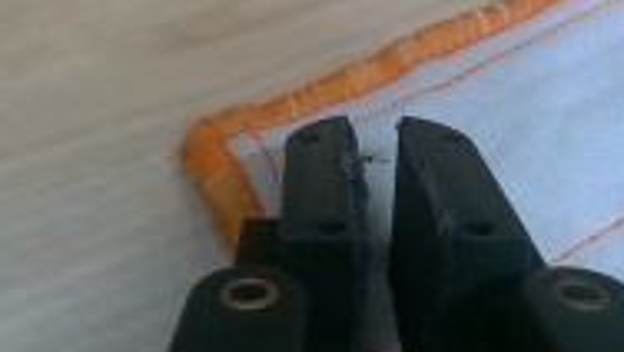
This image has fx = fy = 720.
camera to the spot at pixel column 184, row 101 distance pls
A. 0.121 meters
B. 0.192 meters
A. 0.121 meters
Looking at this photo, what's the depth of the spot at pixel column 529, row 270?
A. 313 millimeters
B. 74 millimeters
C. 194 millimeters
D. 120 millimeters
B. 74 millimeters
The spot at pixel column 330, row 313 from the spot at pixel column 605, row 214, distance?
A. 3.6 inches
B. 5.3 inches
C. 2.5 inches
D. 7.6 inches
C. 2.5 inches
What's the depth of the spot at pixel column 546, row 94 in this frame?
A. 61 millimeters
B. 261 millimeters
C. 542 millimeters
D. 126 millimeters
D. 126 millimeters
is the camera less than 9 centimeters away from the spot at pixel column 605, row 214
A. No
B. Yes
A. No
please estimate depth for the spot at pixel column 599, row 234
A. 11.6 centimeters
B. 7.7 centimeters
A. 11.6 centimeters
